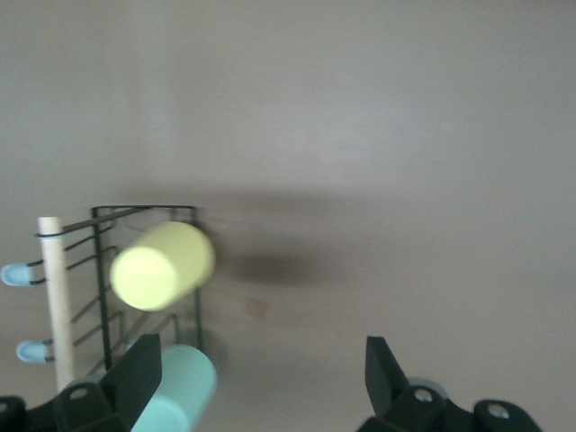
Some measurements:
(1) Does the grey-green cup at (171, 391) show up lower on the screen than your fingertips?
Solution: Yes.
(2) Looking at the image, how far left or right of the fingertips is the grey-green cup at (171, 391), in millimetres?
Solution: 102 mm to the left.
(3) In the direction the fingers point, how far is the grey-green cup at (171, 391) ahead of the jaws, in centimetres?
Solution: 15.7 cm.
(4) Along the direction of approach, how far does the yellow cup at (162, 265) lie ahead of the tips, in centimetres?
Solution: 14.2 cm.
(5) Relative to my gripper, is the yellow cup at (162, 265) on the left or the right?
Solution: Left.
